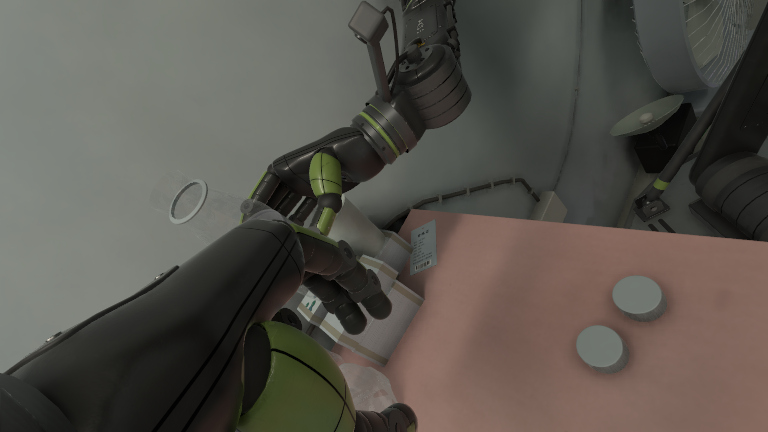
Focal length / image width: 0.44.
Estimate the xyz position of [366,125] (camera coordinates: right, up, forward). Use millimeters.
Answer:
(-16, 85, 333)

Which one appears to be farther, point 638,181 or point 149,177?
point 638,181

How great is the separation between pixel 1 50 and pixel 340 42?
393 mm

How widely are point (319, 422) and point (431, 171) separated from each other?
61.8cm

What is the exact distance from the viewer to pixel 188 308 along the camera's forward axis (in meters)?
0.080

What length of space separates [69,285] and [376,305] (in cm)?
41.0

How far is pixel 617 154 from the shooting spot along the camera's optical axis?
110.7cm

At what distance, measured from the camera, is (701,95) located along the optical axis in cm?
115.1

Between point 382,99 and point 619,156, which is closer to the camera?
point 382,99

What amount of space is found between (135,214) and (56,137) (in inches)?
4.31

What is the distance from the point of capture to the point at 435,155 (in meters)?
0.689

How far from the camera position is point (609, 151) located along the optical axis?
107.7cm

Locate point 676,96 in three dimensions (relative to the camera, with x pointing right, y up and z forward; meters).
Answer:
(0.767, 0.313, 0.926)

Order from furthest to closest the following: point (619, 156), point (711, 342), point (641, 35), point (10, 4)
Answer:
point (619, 156) > point (641, 35) > point (10, 4) > point (711, 342)

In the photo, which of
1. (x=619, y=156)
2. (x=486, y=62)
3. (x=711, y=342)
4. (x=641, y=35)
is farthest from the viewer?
(x=619, y=156)

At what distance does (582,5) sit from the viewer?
3.036 ft

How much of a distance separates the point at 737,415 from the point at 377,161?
0.324m

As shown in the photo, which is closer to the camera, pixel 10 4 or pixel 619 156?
pixel 10 4

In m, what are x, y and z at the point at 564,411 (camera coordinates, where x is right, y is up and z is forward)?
(0.153, -0.166, 0.299)

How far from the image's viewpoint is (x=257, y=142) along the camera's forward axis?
1.648 feet

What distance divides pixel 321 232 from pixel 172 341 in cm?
24.1

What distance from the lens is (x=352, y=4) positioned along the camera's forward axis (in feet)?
1.863

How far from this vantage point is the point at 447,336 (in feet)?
1.393
